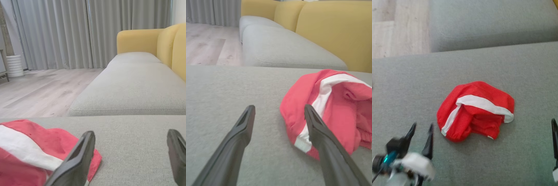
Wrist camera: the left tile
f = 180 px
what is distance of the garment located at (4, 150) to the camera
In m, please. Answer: Roughly 0.22 m.
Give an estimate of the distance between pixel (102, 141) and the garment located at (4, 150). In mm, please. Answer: Roughly 172 mm.
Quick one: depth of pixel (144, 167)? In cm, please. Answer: Estimated at 26 cm.
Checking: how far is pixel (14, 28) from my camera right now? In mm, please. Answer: The depth is 3993 mm.
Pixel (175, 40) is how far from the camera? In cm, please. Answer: 146 cm from the camera.
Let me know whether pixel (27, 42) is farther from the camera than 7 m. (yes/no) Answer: no
